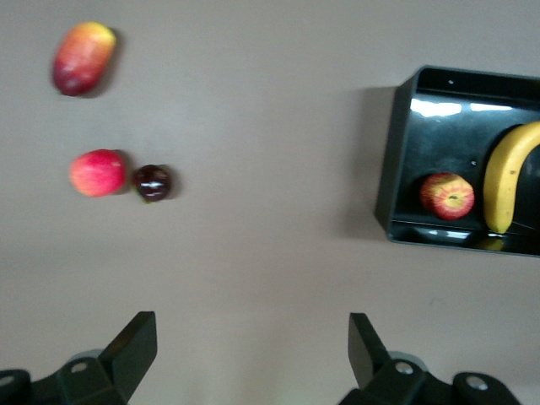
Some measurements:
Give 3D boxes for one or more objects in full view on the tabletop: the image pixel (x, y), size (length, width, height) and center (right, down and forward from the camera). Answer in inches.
1. red yellow mango: [83, 56], [4.6, 2.4, 2.2], [-11.0, -8.5, 19.8] in

